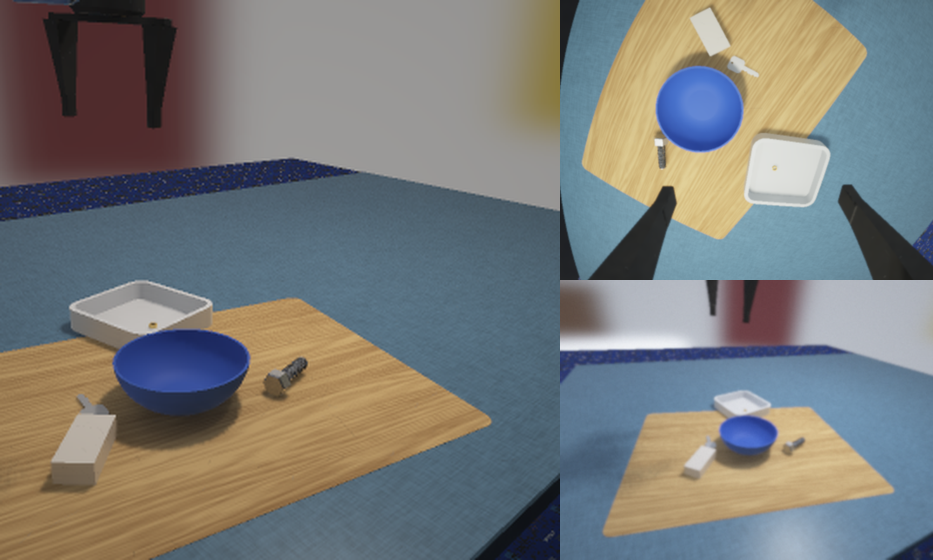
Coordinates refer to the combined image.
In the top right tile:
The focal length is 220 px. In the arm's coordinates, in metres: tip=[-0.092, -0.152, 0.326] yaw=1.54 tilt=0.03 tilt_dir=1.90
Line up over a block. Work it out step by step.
Block: pixel (710, 31)
Going straight down, the gripper lands at: (742, 99)
Gap right in the image ≈ -0.052 m
Gap up in the image ≈ 0.116 m
Image right, in the arm's axes = (cos(yaw), sin(yaw)) = (cos(1.54), sin(1.54)) = (0.031, 1.000)
Image up, in the arm's axes = (-sin(yaw), cos(yaw)) = (-1.000, 0.031)
Move = gap right * image right + gap up * image up = -0.052 * (0.031, 1.000) + 0.116 * (-1.000, 0.031) = (-0.118, -0.048) m
Target = tip + move = (-0.092, -0.152) + (-0.118, -0.048) = (-0.210, -0.200) m
Distance to move = sqrt((-0.118)^2 + (-0.048)^2) = 0.127 m
Already lined up (within 0.02 m)? 0.127 >= 0.02, so no
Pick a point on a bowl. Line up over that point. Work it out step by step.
Bowl: pixel (699, 109)
Going straight down, the gripper lands at: (742, 99)
Gap right in the image ≈ -0.076 m
Gap up in the image ≈ -0.015 m
Image right, in the arm's axes = (cos(yaw), sin(yaw)) = (cos(1.54), sin(1.54)) = (0.031, 1.000)
Image up, in the arm's axes = (-sin(yaw), cos(yaw)) = (-1.000, 0.031)
Move = gap right * image right + gap up * image up = -0.076 * (0.031, 1.000) + (-0.015) * (-1.000, 0.031) = (0.013, -0.076) m
Target = tip + move = (-0.092, -0.152) + (0.013, -0.076) = (-0.079, -0.228) m
Distance to move = sqrt(0.013^2 + (-0.076)^2) = 0.077 m
Already lined up (within 0.02 m)? 0.077 >= 0.02, so no
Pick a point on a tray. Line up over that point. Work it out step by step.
Tray: pixel (790, 173)
Going straight down, the gripper lands at: (742, 99)
Gap right in the image ≈ 0.098 m
Gap up in the image ≈ -0.149 m
Image right, in the arm's axes = (cos(yaw), sin(yaw)) = (cos(1.54), sin(1.54)) = (0.031, 1.000)
Image up, in the arm's axes = (-sin(yaw), cos(yaw)) = (-1.000, 0.031)
Move = gap right * image right + gap up * image up = 0.098 * (0.031, 1.000) + (-0.149) * (-1.000, 0.031) = (0.152, 0.093) m
Target = tip + move = (-0.092, -0.152) + (0.152, 0.093) = (0.060, -0.059) m
Distance to move = sqrt(0.152^2 + 0.093^2) = 0.178 m
Already lined up (within 0.02 m)? 0.178 >= 0.02, so no
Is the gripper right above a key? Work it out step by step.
Key: pixel (740, 66)
Going straight down, the gripper lands at: (742, 99)
Gap right in the image ≈ -0.004 m
Gap up in the image ≈ 0.058 m
Image right, in the arm's axes = (cos(yaw), sin(yaw)) = (cos(1.54), sin(1.54)) = (0.031, 1.000)
Image up, in the arm's axes = (-sin(yaw), cos(yaw)) = (-1.000, 0.031)
Move = gap right * image right + gap up * image up = -0.004 * (0.031, 1.000) + 0.058 * (-1.000, 0.031) = (-0.058, -0.002) m
Target = tip + move = (-0.092, -0.152) + (-0.058, -0.002) = (-0.150, -0.154) m
Distance to move = sqrt((-0.058)^2 + (-0.002)^2) = 0.058 m
Lined up (within 0.02 m)? 0.058 >= 0.02, so no
